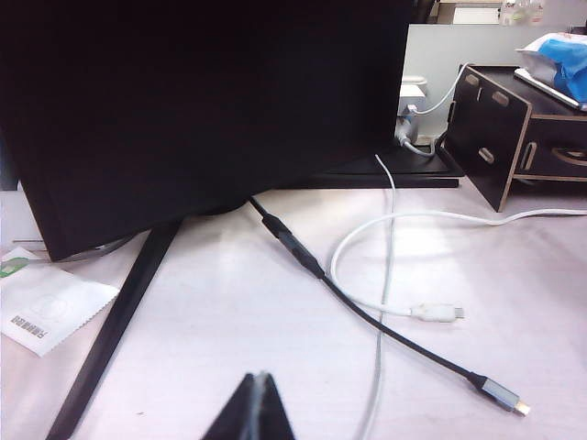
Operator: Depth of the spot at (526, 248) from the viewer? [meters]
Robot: The depth is 0.405 meters.
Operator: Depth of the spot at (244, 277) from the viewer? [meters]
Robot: The depth is 0.365 meters.
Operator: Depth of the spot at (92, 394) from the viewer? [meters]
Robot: The depth is 0.264 meters.
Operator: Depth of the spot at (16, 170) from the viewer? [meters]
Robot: The depth is 0.274 meters.
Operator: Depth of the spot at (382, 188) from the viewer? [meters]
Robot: The depth is 0.518 meters.
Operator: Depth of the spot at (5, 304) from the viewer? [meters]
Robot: The depth is 0.326 meters.
